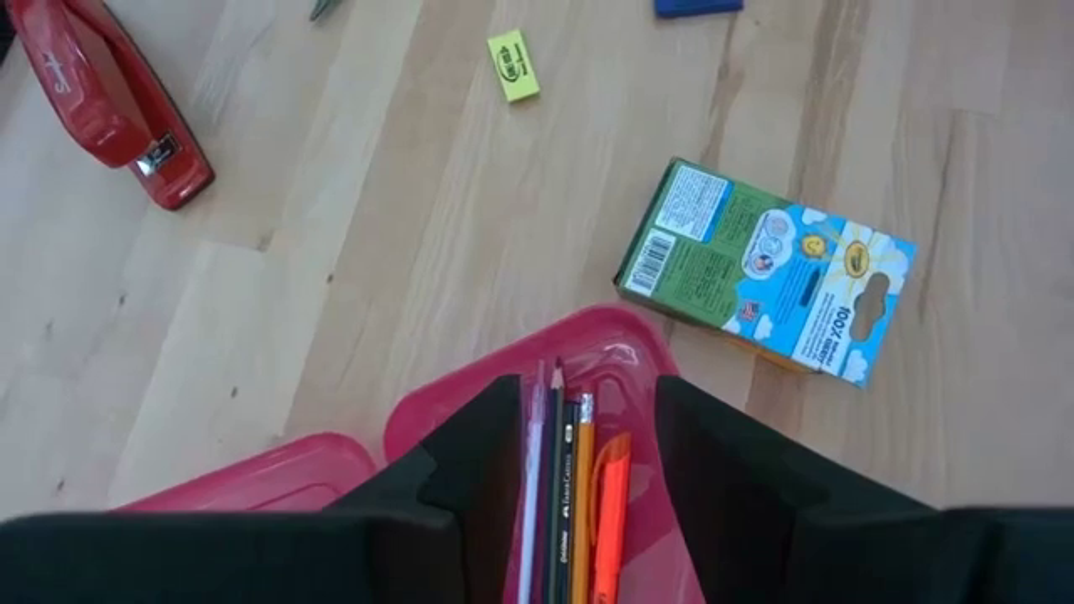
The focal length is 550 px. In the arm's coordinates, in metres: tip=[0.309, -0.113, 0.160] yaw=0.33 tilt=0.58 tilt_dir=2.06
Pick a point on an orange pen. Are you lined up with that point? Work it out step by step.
Orange pen: pixel (613, 458)
Going straight down, the gripper lands at: (599, 419)
Gap right in the image ≈ 0.006 m
Gap up in the image ≈ -0.019 m
Image right, in the arm's axes = (cos(yaw), sin(yaw)) = (cos(0.33), sin(0.33)) = (0.946, 0.324)
Image up, in the arm's axes = (-sin(yaw), cos(yaw)) = (-0.324, 0.946)
Move = gap right × image right + gap up × image up = 0.006 × (0.946, 0.324) + (-0.019) × (-0.324, 0.946) = (0.012, -0.016) m
New position = tip + move = (0.309, -0.113) + (0.012, -0.016) = (0.321, -0.129) m
Length of the move = √(0.012² + (-0.016)²) = 0.02000 m
Lined up (within 0.02 m)? 0.02000 ≥ 0.02, so no
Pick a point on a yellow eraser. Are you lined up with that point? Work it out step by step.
Yellow eraser: pixel (509, 51)
Going straight down, the gripper lands at: (599, 419)
Gap right in the image ≈ -0.047 m
Gap up in the image ≈ 0.209 m
Image right, in the arm's axes = (cos(yaw), sin(yaw)) = (cos(0.33), sin(0.33)) = (0.946, 0.324)
Image up, in the arm's axes = (-sin(yaw), cos(yaw)) = (-0.324, 0.946)
Move = gap right × image right + gap up × image up = -0.047 × (0.946, 0.324) + 0.209 × (-0.324, 0.946) = (-0.112, 0.182) m
New position = tip + move = (0.309, -0.113) + (-0.112, 0.182) = (0.197, 0.069) m
Length of the move = √((-0.112)² + 0.182²) = 0.214 m
Lined up (within 0.02 m)? 0.214 ≥ 0.02, so no
